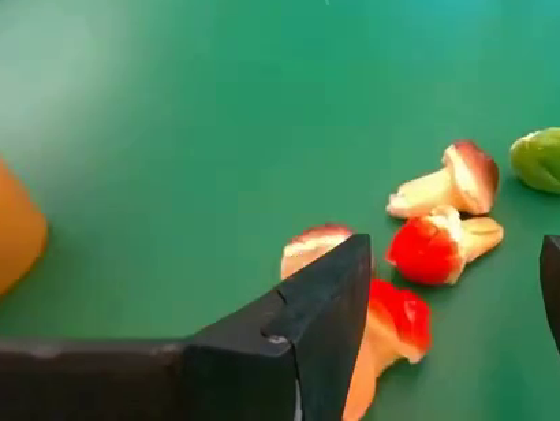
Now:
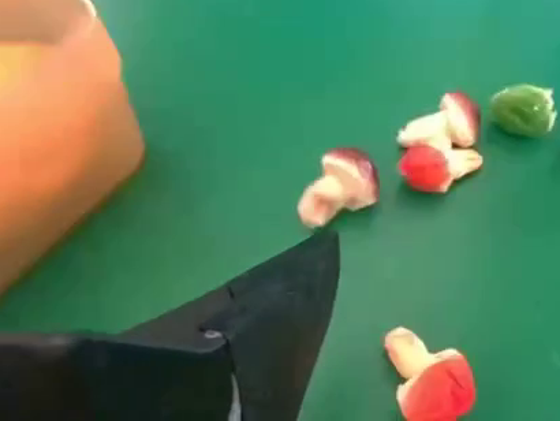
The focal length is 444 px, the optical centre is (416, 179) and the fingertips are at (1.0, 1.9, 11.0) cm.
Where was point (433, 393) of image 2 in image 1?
out of view
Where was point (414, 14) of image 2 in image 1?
[407, 43]
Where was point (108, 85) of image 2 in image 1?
out of view
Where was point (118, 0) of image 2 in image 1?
[59, 50]
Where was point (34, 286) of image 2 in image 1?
out of view
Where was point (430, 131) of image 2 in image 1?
[431, 196]
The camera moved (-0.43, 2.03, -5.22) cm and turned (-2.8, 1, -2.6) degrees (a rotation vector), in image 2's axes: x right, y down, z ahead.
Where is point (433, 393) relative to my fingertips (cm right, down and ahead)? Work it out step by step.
Same point in image 1: out of view, so can't triangulate
Depth ≈ 13.1 cm
Right of the camera = (x - centre x) * depth / focal length = (433 - 416) * 13.1 / 444 = 0.5 cm
Down from the camera = (y - centre y) * depth / focal length = (393 - 179) * 13.1 / 444 = 6.3 cm
Offset = (right, down, depth) - fingertips = (0.5, 6.3, 13.1) - (1.0, 1.9, 11.0) = (-0.5, 4.4, 2.1) cm
Would closing now pinch that exact spot? no
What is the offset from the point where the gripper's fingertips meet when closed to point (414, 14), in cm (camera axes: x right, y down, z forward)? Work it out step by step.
Same point in image 1: (407, 43)
Lens distortion: small
With the camera's turn undone = (407, 43) rotated by (2.8, -1, 2.6) degrees = (406, 18)
Shift in x = 406 - 414 = -8 px, too small to triangulate
Depth ≈ 26.2 cm
Right of the camera = (x - centre x) * depth / focal length = (414 - 416) * 26.2 / 444 = -0.1 cm
Down from the camera = (y - centre y) * depth / focal length = (14 - 179) * 26.2 / 444 = -9.7 cm
Offset = (right, down, depth) - fingertips = (-0.1, -9.7, 26.2) - (1.0, 1.9, 11.0) = (-1.1, -11.6, 15.2) cm
Would closing now pinch that exact spot? no
